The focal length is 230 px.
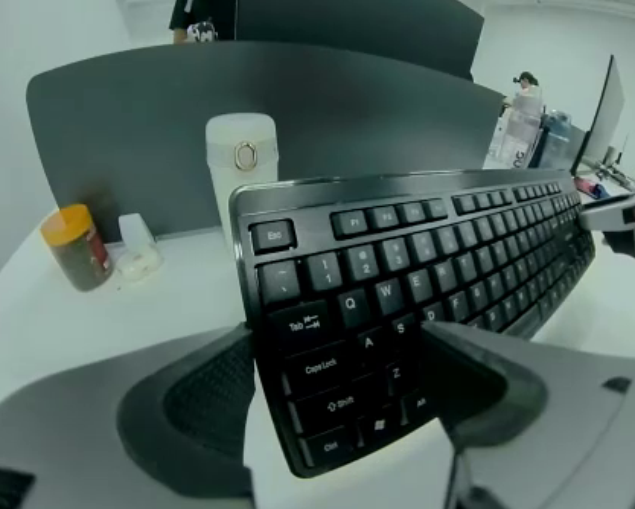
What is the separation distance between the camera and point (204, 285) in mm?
267

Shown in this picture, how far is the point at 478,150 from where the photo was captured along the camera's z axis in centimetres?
40.7

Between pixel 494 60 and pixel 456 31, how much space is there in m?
4.00

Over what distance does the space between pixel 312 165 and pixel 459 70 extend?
20.64 inches

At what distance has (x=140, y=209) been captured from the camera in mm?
258

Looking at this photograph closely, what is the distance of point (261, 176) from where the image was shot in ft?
0.70

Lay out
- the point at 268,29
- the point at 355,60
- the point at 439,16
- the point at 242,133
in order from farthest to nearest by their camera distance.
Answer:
1. the point at 439,16
2. the point at 268,29
3. the point at 355,60
4. the point at 242,133

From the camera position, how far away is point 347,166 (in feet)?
1.08

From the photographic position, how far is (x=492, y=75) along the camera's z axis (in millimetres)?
2361

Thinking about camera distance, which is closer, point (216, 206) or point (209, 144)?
point (209, 144)

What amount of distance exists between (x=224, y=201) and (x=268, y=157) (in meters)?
0.07

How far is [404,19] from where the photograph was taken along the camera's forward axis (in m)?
0.29

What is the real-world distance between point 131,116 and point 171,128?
0.158 ft

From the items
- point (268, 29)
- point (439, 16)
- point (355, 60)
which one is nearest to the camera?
point (355, 60)

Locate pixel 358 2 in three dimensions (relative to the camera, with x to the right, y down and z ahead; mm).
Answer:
(70, -441, 250)

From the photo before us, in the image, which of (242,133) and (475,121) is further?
(475,121)

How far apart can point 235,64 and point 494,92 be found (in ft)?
1.62

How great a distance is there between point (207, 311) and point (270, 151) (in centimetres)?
18.5

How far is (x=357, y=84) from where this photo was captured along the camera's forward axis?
244 millimetres

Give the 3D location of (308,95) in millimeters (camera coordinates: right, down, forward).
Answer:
(-13, -194, 237)

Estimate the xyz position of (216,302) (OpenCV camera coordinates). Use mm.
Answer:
(-114, 57, 253)

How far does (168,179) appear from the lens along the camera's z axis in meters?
0.25
